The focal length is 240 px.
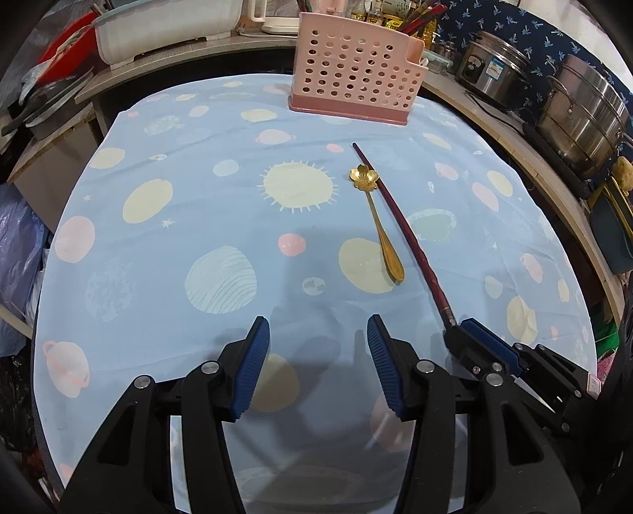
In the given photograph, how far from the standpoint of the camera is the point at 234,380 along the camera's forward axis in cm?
7.1

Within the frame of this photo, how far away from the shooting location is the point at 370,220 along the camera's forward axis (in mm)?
194

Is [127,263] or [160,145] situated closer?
[127,263]

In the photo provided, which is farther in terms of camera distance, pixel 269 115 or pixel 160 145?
pixel 269 115

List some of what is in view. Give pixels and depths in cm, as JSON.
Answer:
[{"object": "chopstick", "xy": [404, 225], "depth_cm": 19.4}, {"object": "caddy", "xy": [356, 73], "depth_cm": 24.5}, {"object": "spoon", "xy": [378, 225], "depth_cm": 19.2}]

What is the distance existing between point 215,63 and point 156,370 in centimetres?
61.4

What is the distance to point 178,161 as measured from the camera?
20.1 cm

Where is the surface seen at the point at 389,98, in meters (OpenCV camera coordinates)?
(0.103, -0.224, 0.281)

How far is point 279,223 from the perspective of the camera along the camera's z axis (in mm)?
178

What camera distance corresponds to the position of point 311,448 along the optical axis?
0.102m

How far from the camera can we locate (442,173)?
258mm

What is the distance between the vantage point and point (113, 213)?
6.20 inches

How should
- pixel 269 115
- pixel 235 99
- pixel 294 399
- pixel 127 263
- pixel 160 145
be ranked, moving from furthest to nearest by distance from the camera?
pixel 235 99, pixel 269 115, pixel 160 145, pixel 127 263, pixel 294 399

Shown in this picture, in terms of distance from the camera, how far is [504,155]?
38.0 cm

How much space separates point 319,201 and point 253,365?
0.141 metres

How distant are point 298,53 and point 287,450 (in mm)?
375

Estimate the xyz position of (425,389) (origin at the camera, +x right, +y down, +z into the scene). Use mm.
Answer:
(36, 44, 67)

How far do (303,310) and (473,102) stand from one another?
71.4 centimetres
